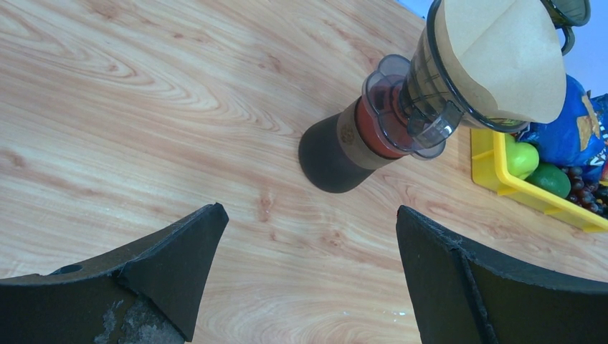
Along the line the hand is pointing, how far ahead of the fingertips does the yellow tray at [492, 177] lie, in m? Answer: 0.207 meters
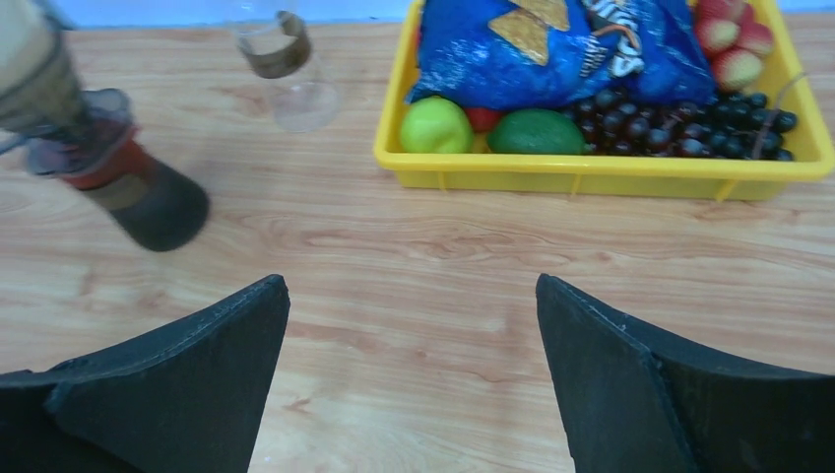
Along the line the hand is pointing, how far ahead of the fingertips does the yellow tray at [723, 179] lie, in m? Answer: 0.178 meters
